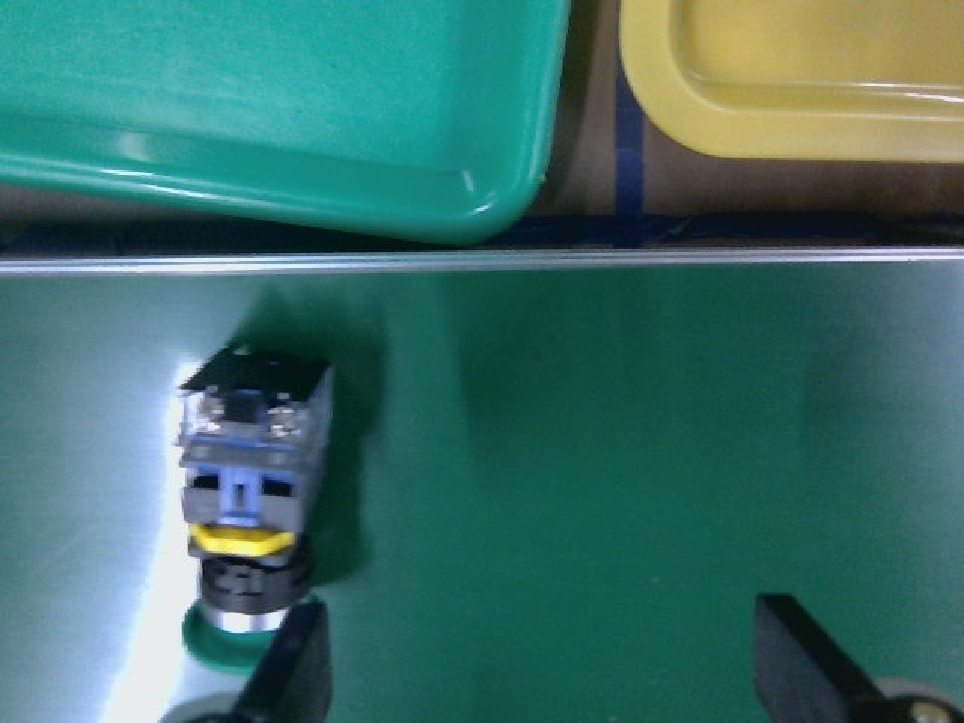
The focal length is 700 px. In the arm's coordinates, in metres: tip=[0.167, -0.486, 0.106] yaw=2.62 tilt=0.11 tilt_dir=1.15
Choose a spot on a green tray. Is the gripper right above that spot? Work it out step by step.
Green tray: at (369, 116)
Spot straight below the gripper: (524, 531)
Offset right in the image ≈ -0.046 m
Offset up in the image ≈ 0.121 m
Image right, in the arm's axes = (cos(yaw), sin(yaw)) = (cos(2.62), sin(2.62)) = (-0.867, 0.498)
Image up, in the arm's axes = (-sin(yaw), cos(yaw)) = (-0.498, -0.867)
Move = offset right * image right + offset up * image up = -0.046 * (-0.867, 0.498) + 0.121 * (-0.498, -0.867) = (-0.020, -0.128) m
Goal = tip + move = (0.167, -0.486) + (-0.020, -0.128) = (0.147, -0.614) m
Distance to move = sqrt((-0.020)^2 + (-0.128)^2) = 0.130 m
Lined up (within 0.02 m)? 0.130 >= 0.02, so no
